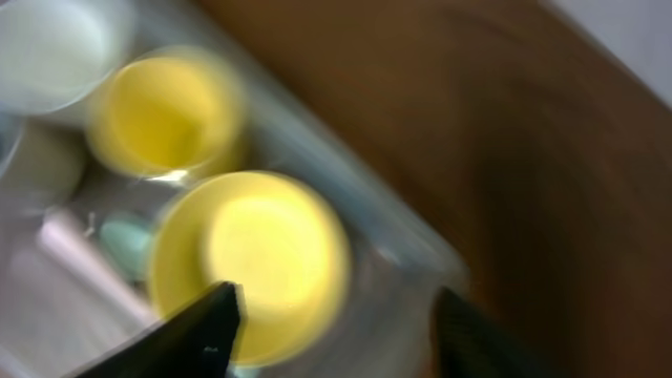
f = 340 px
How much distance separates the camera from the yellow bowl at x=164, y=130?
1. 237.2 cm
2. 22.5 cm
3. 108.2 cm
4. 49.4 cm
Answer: 2
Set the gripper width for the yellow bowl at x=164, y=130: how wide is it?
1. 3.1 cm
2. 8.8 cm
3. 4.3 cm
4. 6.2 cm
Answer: 2
